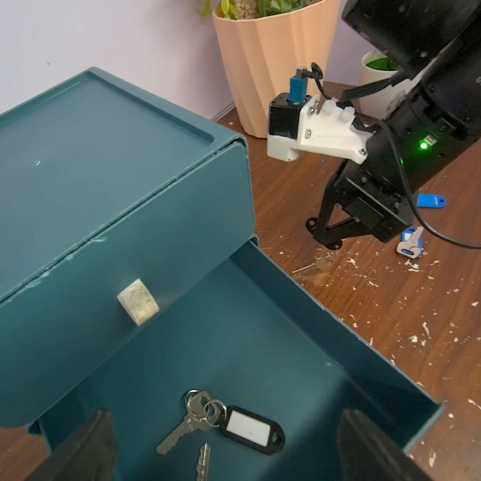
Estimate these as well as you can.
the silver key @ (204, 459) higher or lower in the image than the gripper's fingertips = lower
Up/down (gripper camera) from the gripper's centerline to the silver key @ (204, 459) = down
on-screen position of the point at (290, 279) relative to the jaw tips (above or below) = above
